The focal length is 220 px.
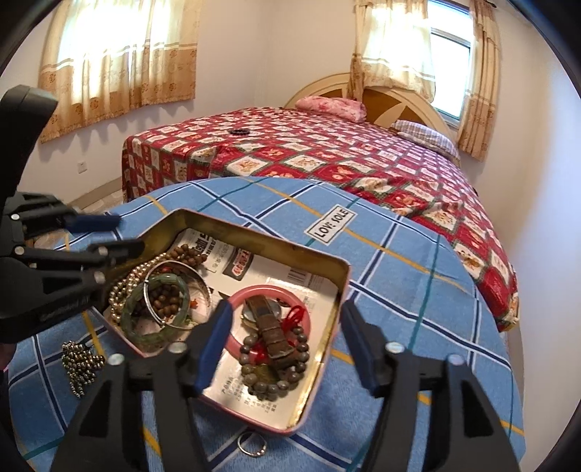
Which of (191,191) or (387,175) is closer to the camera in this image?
(191,191)

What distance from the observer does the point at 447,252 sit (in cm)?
27.2

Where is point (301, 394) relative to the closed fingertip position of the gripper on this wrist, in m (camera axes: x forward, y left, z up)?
(0.009, -0.012, -0.072)

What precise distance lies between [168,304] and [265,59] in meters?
2.975

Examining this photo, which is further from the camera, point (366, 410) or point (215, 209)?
point (215, 209)

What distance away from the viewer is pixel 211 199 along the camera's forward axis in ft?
1.056

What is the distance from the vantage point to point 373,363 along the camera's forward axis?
6.7cm

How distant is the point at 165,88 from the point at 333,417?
7.366 ft

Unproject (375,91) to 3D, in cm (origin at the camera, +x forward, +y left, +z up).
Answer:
(163.4, -89.5, 151.7)

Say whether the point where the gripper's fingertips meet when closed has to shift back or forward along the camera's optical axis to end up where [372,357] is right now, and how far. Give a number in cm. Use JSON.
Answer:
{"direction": "back", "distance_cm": 6.0}

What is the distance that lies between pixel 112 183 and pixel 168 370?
7.038 feet

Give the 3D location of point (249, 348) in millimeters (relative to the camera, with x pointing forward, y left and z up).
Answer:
(152, 25, -75)

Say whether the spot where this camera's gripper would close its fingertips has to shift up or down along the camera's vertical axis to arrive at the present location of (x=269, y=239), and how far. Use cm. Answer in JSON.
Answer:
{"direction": "up", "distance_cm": 4.4}

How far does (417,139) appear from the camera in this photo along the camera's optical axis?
1403mm

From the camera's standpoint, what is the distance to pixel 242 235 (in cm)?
22.4

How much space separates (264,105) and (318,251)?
2826 millimetres

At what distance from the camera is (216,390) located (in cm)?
13.5

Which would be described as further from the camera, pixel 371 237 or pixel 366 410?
pixel 371 237

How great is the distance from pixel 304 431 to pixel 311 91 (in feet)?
8.612

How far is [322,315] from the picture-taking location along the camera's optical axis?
198 millimetres

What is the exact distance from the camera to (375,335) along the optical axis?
0.080 m

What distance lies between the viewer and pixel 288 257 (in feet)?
0.719

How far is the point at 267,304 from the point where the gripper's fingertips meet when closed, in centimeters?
5.8

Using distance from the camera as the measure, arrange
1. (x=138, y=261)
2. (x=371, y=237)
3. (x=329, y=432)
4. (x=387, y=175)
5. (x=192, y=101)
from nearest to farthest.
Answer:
(x=329, y=432)
(x=138, y=261)
(x=371, y=237)
(x=387, y=175)
(x=192, y=101)

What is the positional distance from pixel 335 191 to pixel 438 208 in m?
0.254

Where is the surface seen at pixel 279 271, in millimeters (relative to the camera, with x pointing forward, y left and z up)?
(228, 5, -25)

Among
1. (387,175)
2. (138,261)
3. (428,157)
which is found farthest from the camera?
(428,157)
